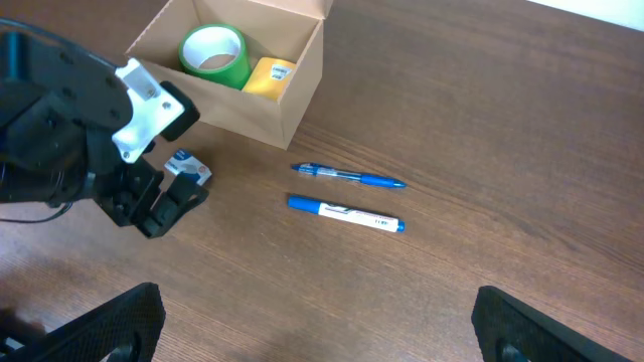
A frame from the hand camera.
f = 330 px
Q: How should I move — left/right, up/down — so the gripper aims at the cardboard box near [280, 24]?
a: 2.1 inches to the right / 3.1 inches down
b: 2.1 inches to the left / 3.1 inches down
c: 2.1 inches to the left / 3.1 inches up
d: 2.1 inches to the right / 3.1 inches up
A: c
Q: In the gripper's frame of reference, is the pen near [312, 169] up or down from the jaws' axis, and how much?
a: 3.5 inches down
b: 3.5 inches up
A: a
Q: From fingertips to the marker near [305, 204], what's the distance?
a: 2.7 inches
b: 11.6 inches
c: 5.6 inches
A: b
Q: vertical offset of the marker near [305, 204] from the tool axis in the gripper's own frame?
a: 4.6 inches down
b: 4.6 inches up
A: a
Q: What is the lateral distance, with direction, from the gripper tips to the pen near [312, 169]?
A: 0.4 inches to the left
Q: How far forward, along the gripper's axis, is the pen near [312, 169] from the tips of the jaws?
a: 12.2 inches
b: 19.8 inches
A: a
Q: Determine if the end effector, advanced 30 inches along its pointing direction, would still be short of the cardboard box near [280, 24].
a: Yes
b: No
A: b
